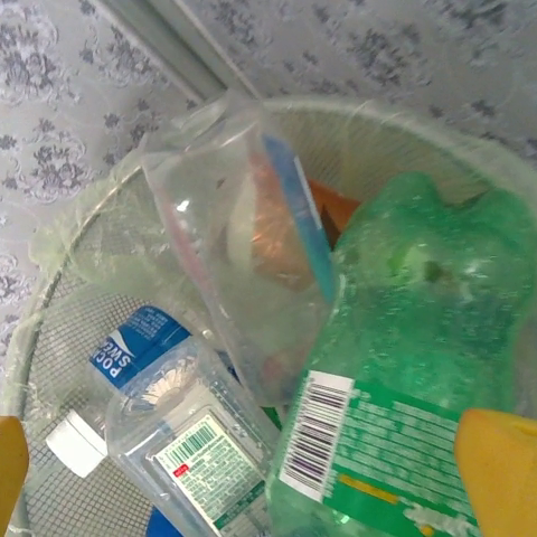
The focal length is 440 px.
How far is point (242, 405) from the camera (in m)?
0.187
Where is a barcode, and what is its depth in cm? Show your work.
Pixel: (204, 435)
Edges: (172, 462), (211, 429)
Size in the image = √((211 − 172)² + (462 − 429)²) = 51 px
Actual size ≈ 2.0 cm
Depth = focal length × actual size ÷ size in the image = 440 × 2.0 ÷ 51 = 17.3 cm
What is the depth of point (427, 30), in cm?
19.1
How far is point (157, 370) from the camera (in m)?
0.209
